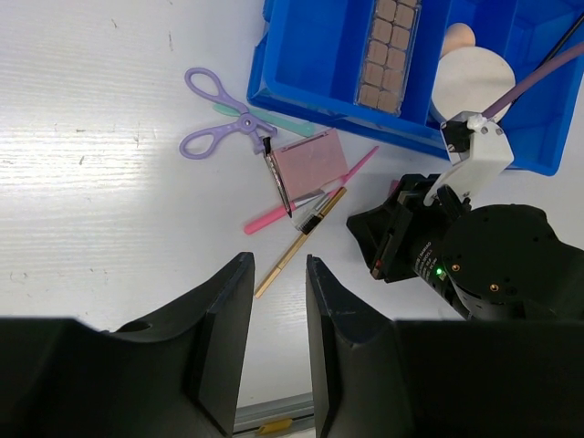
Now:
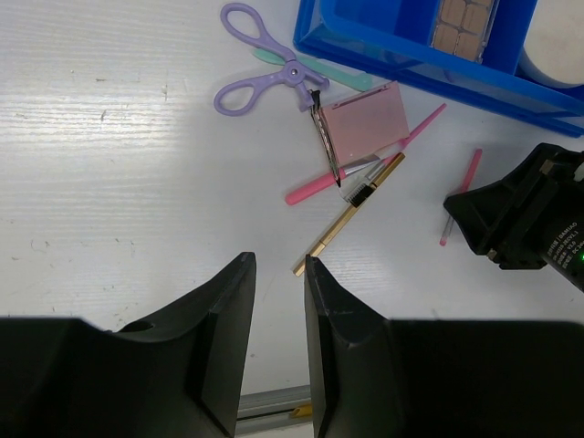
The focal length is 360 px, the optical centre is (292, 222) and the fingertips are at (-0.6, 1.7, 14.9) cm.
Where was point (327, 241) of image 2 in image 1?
[282, 266]
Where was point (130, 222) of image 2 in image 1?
[103, 253]
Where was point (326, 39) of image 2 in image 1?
[274, 96]
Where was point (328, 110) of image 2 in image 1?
[278, 153]
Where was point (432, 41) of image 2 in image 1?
[358, 98]
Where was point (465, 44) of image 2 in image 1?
[386, 99]
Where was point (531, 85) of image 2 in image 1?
[439, 133]
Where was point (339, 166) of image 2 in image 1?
[290, 200]
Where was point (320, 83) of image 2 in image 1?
[270, 131]
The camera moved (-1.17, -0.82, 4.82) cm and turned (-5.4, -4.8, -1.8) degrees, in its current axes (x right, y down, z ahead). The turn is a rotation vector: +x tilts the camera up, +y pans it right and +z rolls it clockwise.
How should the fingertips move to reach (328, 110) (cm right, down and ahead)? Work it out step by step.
In image 1: (278, 153)
Lens distortion: small
Corrected for the turn = (278, 153) rotated by (5.4, 4.8, 1.8) degrees = (311, 117)
Disparity in x = 311 - 328 = -17 px
Pixels from centre = 311 - 292 = 19 px
Depth = (focal length * move right - pixels from centre * move ahead) / disparity = (360 * (-1.17) - 19 * 4.82) / (-17) = (-421.2 - 91.58) / (-17) = -512.78 / (-17) = 30.2 cm
Right of the camera = (x - centre x) * depth / focal length = (328 - 292) * 30.2 / 360 = 3.0 cm
Down from the camera = (y - centre y) * depth / focal length = (110 - 222) * 30.2 / 360 = -9.4 cm
Offset = (right, down, depth) - fingertips = (3.0, -9.4, 30.2) - (-0.6, 1.7, 14.9) = (3.6, -11.1, 15.3) cm
Would closing now pinch that exact spot? no
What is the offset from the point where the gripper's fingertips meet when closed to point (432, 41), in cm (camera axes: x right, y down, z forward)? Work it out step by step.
In image 1: (358, 98)
Lens distortion: small
Corrected for the turn = (358, 98) rotated by (5.4, 4.8, 1.8) degrees = (398, 58)
Disparity in x = 398 - 432 = -34 px
Pixels from centre = 398 - 292 = 106 px
Depth = (focal length * move right - pixels from centre * move ahead) / disparity = (360 * (-1.17) - 106 * 4.82) / (-34) = (-421.2 - 510.92) / (-34) = -932.12 / (-34) = 27.4 cm
Right of the camera ~ 10.8 cm
Down from the camera ~ -14.0 cm
Offset = (right, down, depth) - fingertips = (10.8, -14.0, 27.4) - (-0.6, 1.7, 14.9) = (11.4, -15.7, 12.5) cm
Would closing now pinch that exact spot? no
